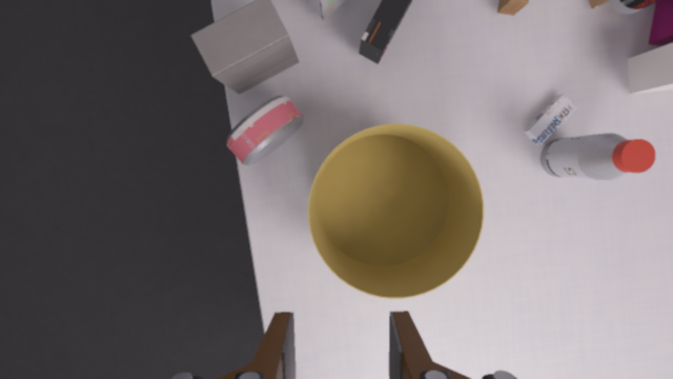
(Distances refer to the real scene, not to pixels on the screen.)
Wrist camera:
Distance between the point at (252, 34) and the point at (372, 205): 23.3 cm
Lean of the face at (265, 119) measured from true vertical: 76 degrees
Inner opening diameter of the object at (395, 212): 15.9 cm
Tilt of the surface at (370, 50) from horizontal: 89 degrees
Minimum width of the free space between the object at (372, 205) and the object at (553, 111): 10.5 cm
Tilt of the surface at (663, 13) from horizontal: 90 degrees
